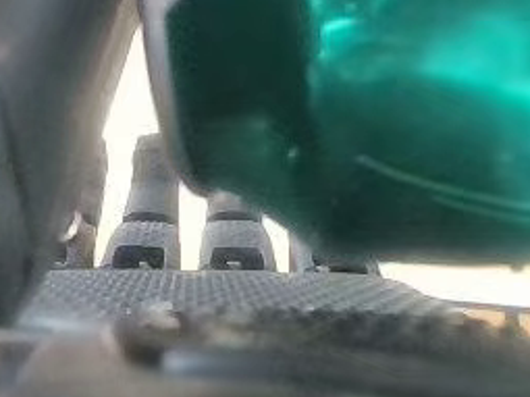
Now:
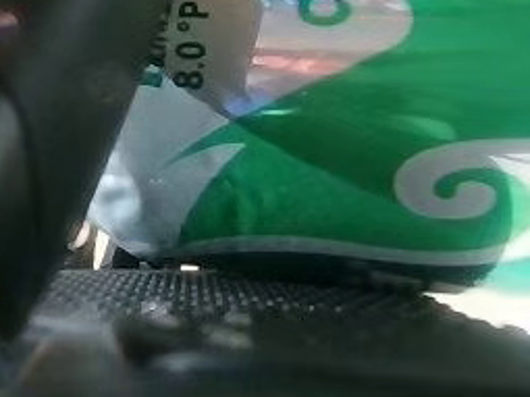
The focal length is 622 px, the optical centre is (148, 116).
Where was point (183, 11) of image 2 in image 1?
moved
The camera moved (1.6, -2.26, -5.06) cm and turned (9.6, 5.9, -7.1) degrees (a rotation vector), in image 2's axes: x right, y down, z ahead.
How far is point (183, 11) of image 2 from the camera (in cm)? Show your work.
Same point in image 1: it moved, so can't triangulate
Depth ≈ 7.9 cm
